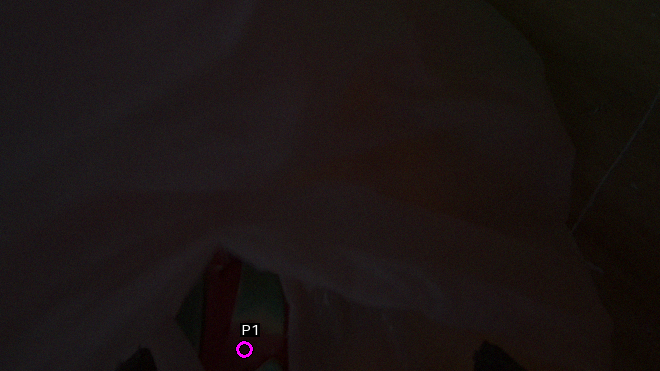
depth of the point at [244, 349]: 6 inches
